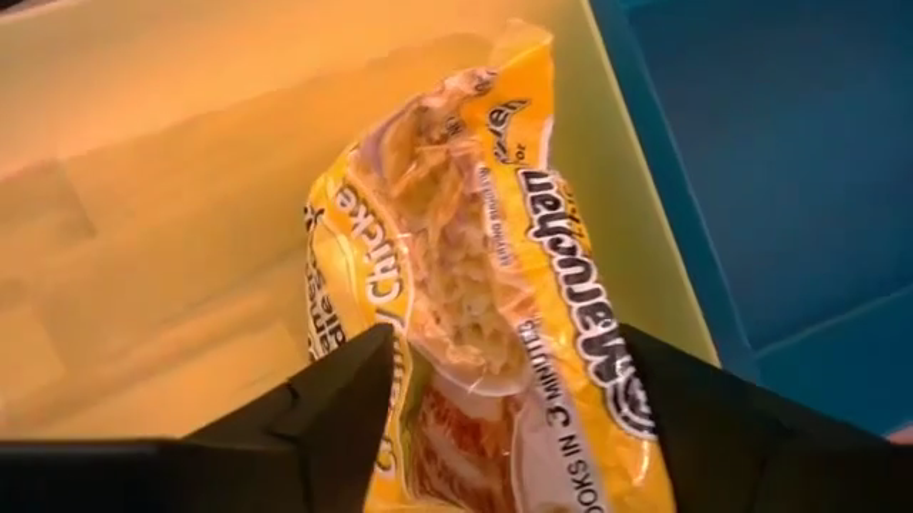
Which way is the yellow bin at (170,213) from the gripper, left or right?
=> left
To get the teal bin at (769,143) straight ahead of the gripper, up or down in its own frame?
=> up
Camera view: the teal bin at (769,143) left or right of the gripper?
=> right
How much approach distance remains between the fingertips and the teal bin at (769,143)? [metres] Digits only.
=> 0.119
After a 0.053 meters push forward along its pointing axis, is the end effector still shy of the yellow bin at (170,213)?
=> Yes
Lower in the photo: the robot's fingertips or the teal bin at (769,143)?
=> The robot's fingertips
